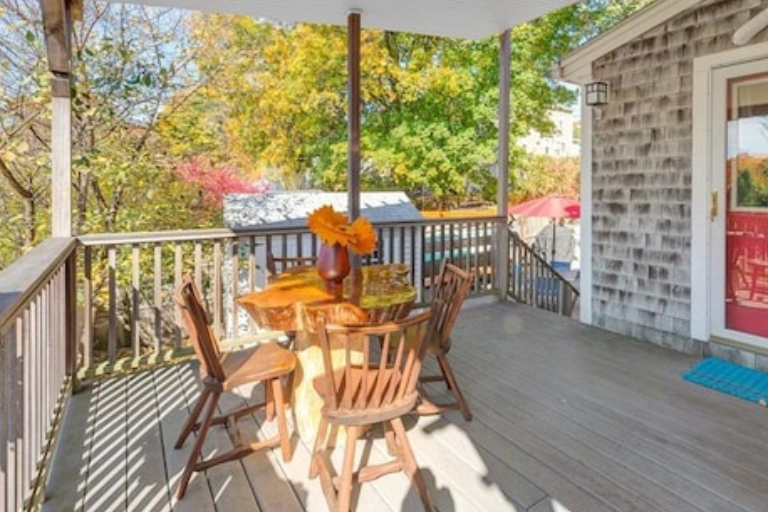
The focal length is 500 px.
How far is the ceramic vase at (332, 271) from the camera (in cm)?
287.1
